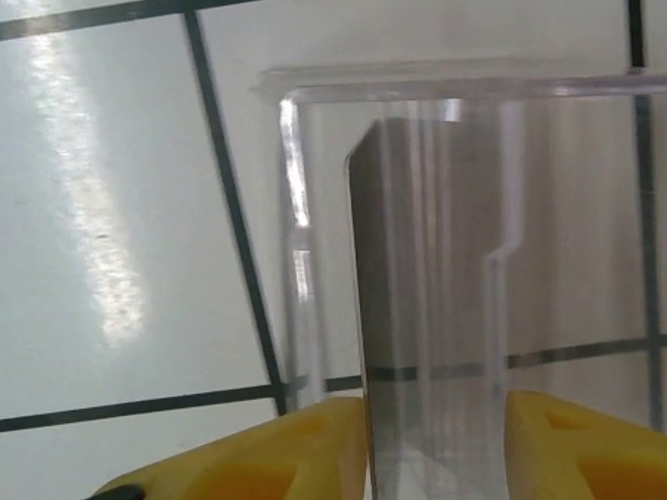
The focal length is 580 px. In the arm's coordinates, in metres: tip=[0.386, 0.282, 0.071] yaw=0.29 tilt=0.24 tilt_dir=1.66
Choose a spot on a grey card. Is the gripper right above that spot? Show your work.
Grey card: pixel (422, 291)
Where the gripper would land: (421, 299)
Offset right in the image ≈ 0.000 m
Offset up in the image ≈ 0.002 m
Image right, in the arm's axes = (cos(yaw), sin(yaw)) = (cos(0.29), sin(0.29)) = (0.958, 0.286)
Image up, in the arm's axes = (-sin(yaw), cos(yaw)) = (-0.286, 0.958)
Move = offset right × image right + offset up × image up = 0.000 × (0.958, 0.286) + 0.002 × (-0.286, 0.958) = (-0.001, 0.002) m
Goal = tip + move = (0.386, 0.282) + (-0.001, 0.002) = (0.385, 0.284) m
Length of the move = √((-0.001)² + 0.002²) = 0.002 m
Lined up (within 0.02 m)? 0.002 < 0.02, so yes
